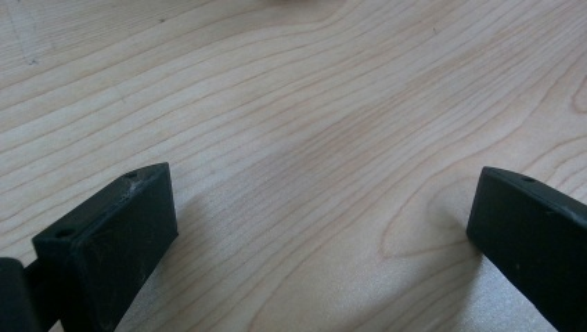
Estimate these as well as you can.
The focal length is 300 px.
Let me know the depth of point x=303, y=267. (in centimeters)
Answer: approximately 9.2 centimeters
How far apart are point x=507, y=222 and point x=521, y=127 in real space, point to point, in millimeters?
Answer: approximately 60 millimeters
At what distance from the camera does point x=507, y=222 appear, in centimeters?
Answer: approximately 7.2 centimeters
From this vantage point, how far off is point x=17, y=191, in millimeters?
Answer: approximately 101 millimeters
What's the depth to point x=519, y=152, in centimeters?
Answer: approximately 10.8 centimeters
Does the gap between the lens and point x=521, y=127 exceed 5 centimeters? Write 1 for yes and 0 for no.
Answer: 1
